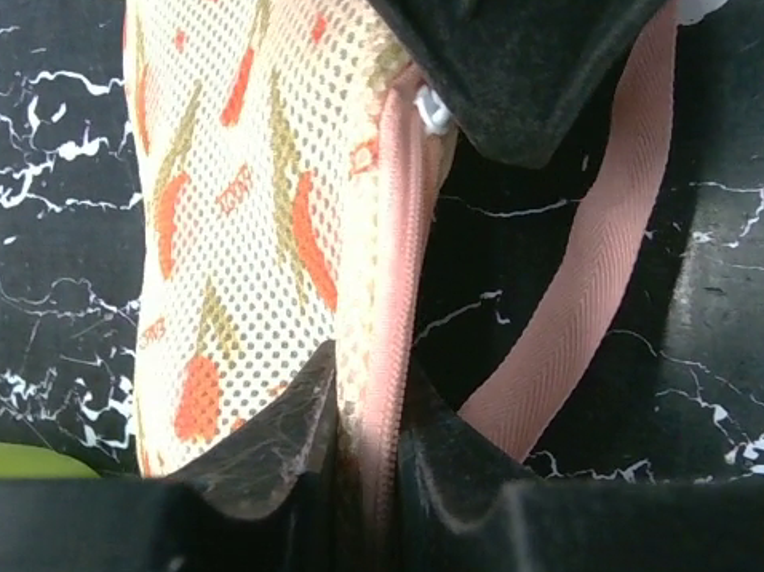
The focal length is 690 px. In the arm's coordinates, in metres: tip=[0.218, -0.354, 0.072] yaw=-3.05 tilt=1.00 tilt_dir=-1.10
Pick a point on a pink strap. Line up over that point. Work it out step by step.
Pink strap: pixel (513, 405)
Spot straight below the gripper: (479, 348)
Error right in the image: about 0.015 m
Error up in the image: about -0.013 m
Image right, in the arm's axes = (cos(yaw), sin(yaw)) = (cos(-3.05), sin(-3.05)) = (-0.996, -0.091)
Image up, in the arm's axes = (-sin(yaw), cos(yaw)) = (0.091, -0.996)
Move = error right * image right + error up * image up = 0.015 * (-0.996, -0.091) + (-0.013) * (0.091, -0.996) = (-0.016, 0.012) m
Target = tip + move = (0.218, -0.354) + (-0.016, 0.012) = (0.202, -0.342) m
Distance to move = sqrt((-0.016)^2 + 0.012^2) = 0.02000 m
Lined up already (within 0.02 m)? 0.02000 >= 0.02, so no
